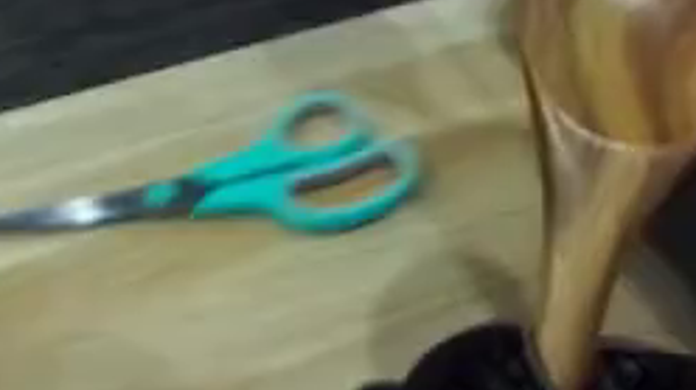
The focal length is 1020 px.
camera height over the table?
Approx. 38.7 cm.
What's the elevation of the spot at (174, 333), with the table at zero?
Approx. 0.0 cm.
